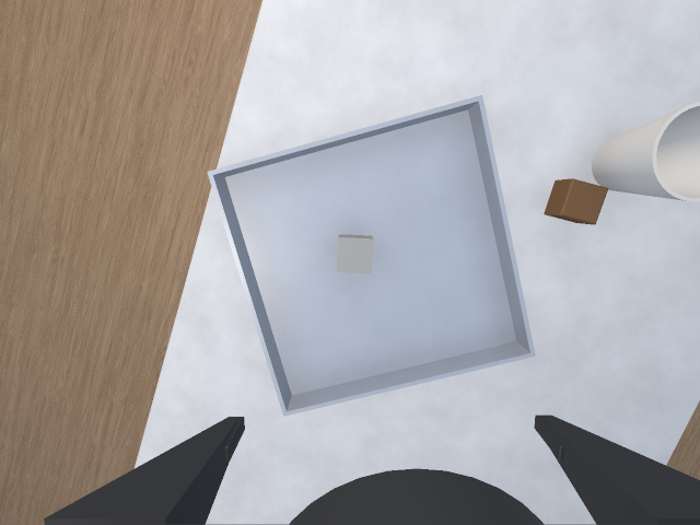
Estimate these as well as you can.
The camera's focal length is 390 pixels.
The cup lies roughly 31.7 centimetres from the fingertips.
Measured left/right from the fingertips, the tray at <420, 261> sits 5.6 centimetres to the right.
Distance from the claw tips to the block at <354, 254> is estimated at 24.7 centimetres.
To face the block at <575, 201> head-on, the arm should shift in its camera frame up.
